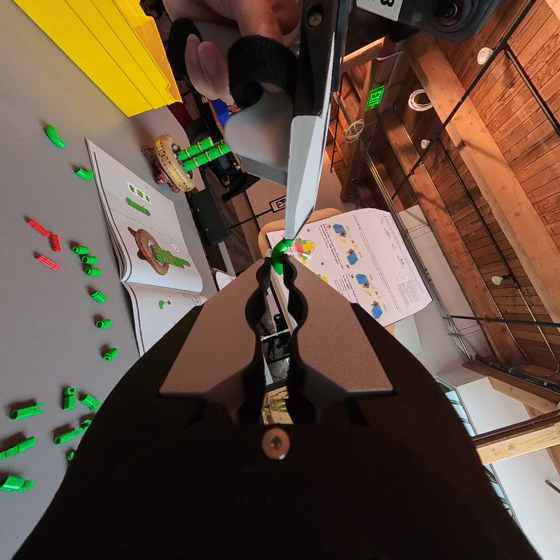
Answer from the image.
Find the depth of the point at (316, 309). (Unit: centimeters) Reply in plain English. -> From the lens, the point at (316, 309) is about 9 cm away.
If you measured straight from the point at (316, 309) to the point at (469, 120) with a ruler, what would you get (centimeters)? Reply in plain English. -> The Euclidean distance from the point at (316, 309) to the point at (469, 120) measures 393 cm.
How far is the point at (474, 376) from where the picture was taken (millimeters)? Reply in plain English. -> In camera coordinates, the point at (474, 376) has a depth of 3722 mm.
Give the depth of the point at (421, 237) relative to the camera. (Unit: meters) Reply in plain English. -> The distance from the camera to the point at (421, 237) is 4.50 m.
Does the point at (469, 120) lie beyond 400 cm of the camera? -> No.
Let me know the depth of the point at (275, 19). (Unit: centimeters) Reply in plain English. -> In this image, the depth of the point at (275, 19) is roughly 13 cm.
